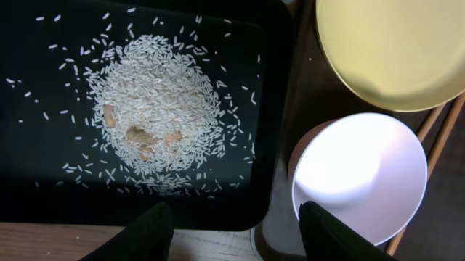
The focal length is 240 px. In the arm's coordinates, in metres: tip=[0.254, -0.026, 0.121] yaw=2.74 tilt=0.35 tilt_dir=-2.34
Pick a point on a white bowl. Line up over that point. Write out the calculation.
White bowl: at (357, 170)
Going straight down, the gripper lands at: (215, 148)
Error right in the picture ≈ 0.144 m
Error up in the picture ≈ -0.025 m
Picture right, in the arm's axes = (cos(yaw), sin(yaw)) = (cos(2.74), sin(2.74)) = (-0.920, 0.391)
Picture up, in the arm's axes = (-sin(yaw), cos(yaw)) = (-0.391, -0.920)
Move = error right × picture right + error up × picture up = 0.144 × (-0.920, 0.391) + (-0.025) × (-0.391, -0.920) = (-0.123, 0.079) m
Goal = tip + move = (0.254, -0.026) + (-0.123, 0.079) = (0.131, 0.053) m
Length of the move = √((-0.123)² + 0.079²) = 0.146 m
Lined up already (within 0.02 m)? 0.146 ≥ 0.02, so no
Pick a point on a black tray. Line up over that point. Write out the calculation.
Black tray: at (39, 146)
Going straight down, the gripper lands at: (215, 148)
Error right in the picture ≈ -0.153 m
Error up in the picture ≈ 0.003 m
Picture right, in the arm's axes = (cos(yaw), sin(yaw)) = (cos(2.74), sin(2.74)) = (-0.920, 0.391)
Picture up, in the arm's axes = (-sin(yaw), cos(yaw)) = (-0.391, -0.920)
Move = error right × picture right + error up × picture up = -0.153 × (-0.920, 0.391) + 0.003 × (-0.391, -0.920) = (0.140, -0.063) m
Goal = tip + move = (0.254, -0.026) + (0.140, -0.063) = (0.394, -0.089) m
Length of the move = √(0.140² + (-0.063)²) = 0.154 m
Lined up already (within 0.02 m)? 0.154 ≥ 0.02, so no
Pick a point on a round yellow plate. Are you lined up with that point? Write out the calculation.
Round yellow plate: at (393, 40)
Going straight down, the gripper lands at: (215, 148)
Error right in the picture ≈ 0.170 m
Error up in the picture ≈ 0.104 m
Picture right, in the arm's axes = (cos(yaw), sin(yaw)) = (cos(2.74), sin(2.74)) = (-0.920, 0.391)
Picture up, in the arm's axes = (-sin(yaw), cos(yaw)) = (-0.391, -0.920)
Move = error right × picture right + error up × picture up = 0.170 × (-0.920, 0.391) + 0.104 × (-0.391, -0.920) = (-0.197, -0.029) m
Goal = tip + move = (0.254, -0.026) + (-0.197, -0.029) = (0.057, -0.055) m
Length of the move = √((-0.197)² + (-0.029)²) = 0.199 m
Lined up (within 0.02 m)? 0.199 ≥ 0.02, so no
